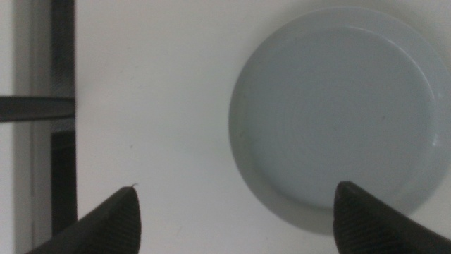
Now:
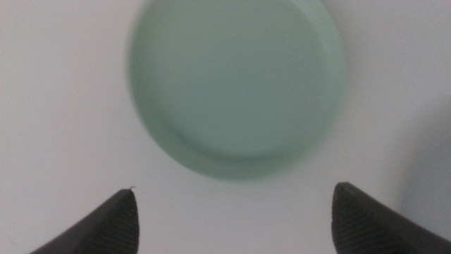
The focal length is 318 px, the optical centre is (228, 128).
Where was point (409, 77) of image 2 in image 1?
out of view
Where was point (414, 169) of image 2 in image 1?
out of view
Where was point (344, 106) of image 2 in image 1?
out of view
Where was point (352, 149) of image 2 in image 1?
out of view
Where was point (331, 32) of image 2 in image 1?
out of view
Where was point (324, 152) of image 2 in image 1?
out of view
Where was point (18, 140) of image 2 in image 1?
out of view
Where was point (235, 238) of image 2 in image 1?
out of view
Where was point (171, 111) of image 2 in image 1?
out of view
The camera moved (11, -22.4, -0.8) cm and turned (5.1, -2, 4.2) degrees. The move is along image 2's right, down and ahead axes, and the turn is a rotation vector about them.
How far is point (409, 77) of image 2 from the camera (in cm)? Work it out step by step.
Match in image 1: out of view, so can't triangulate
Depth by eye: about 27.7 cm
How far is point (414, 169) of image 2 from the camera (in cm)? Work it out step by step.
Match in image 1: out of view, so can't triangulate
Depth by eye: about 27.1 cm
